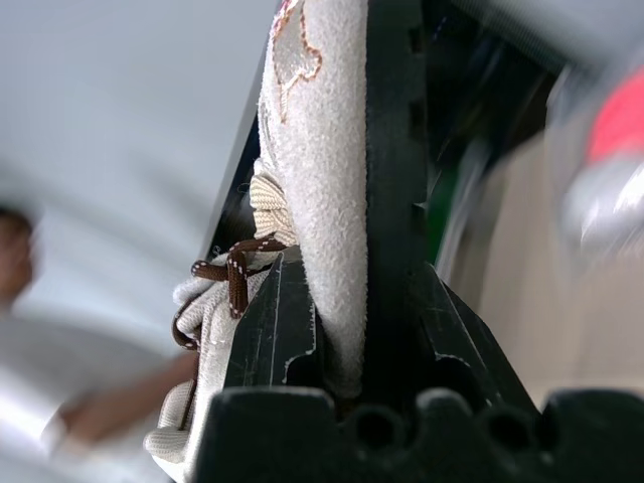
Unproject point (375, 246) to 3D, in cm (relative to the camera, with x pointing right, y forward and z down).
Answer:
(0.9, 6.4, 0.1)

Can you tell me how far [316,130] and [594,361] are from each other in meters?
0.365

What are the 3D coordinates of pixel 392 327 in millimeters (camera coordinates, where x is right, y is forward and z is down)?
(13, 67, 15)

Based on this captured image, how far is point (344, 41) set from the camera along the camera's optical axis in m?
0.060

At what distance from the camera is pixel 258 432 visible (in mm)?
51

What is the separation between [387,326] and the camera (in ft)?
0.218

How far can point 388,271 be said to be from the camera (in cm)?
6.5

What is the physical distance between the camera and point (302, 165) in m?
0.063

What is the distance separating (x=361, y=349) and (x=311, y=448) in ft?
0.066

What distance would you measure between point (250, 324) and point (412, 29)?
0.054 m

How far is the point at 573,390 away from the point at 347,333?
0.036m

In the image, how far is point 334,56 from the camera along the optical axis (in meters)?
0.060

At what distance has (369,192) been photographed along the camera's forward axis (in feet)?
0.206

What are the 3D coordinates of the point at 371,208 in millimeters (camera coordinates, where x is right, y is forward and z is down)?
(9, 63, -5)

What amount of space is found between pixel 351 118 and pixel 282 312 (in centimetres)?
3.2

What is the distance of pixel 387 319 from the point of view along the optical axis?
0.066 meters

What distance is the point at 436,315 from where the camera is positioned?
6.6 centimetres

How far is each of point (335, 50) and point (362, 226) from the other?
2.7 cm
